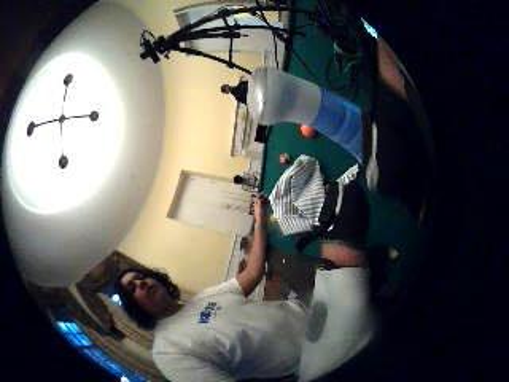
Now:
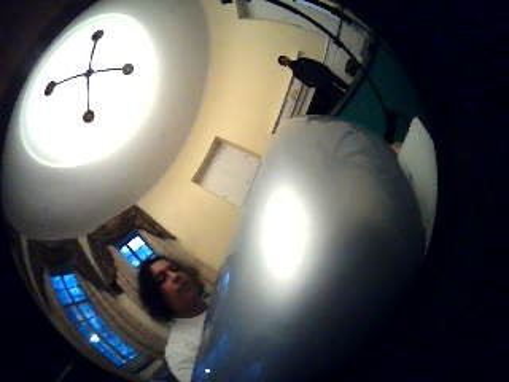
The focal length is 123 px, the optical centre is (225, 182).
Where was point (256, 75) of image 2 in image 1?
[208, 107]
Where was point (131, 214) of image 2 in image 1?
[113, 259]
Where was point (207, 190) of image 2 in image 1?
[183, 222]
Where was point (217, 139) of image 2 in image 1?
[183, 172]
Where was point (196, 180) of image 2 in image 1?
[170, 216]
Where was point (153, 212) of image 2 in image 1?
[134, 254]
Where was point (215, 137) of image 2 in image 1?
[181, 171]
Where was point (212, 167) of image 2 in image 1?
[184, 200]
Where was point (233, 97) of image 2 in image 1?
[190, 131]
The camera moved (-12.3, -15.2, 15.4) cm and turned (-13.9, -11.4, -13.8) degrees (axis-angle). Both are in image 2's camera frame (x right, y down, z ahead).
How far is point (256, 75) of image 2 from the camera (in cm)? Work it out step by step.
In image 1: (208, 107)
Lens distortion: too large to triangulate
Depth ≈ 279.6 cm
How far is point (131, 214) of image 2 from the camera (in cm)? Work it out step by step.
In image 1: (113, 259)
Lens distortion: too large to triangulate
Depth ≈ 259.2 cm
